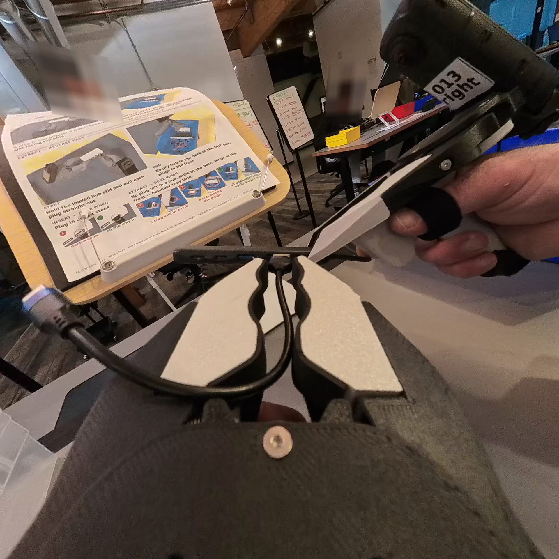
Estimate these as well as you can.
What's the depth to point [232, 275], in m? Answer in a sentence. The estimated depth of point [232, 275] from the camera is 0.109 meters.
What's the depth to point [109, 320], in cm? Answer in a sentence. Measured from the camera, point [109, 320] is 218.7 centimeters away.
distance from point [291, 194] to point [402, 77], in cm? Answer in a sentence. Point [402, 77] lies at a distance from point [291, 194] of about 241.7 centimeters.
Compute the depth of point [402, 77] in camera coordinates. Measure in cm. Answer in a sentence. Along the camera's viewing axis, point [402, 77] is 209.1 centimeters out.
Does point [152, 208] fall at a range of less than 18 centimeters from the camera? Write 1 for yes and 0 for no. 0
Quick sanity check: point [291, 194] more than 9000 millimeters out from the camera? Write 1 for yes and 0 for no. 0
